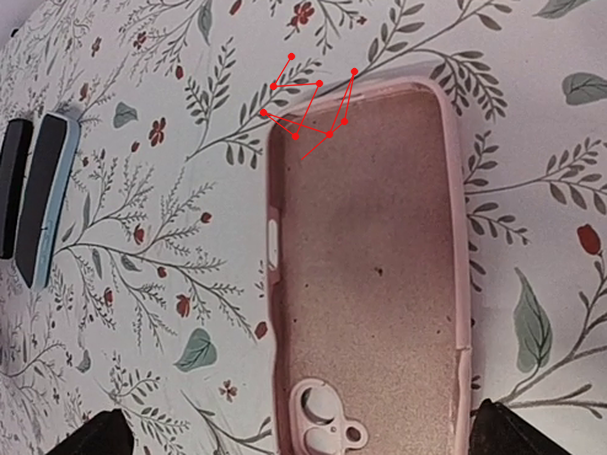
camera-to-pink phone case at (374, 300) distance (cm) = 14.3
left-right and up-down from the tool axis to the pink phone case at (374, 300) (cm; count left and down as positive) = [-2.7, -0.2]
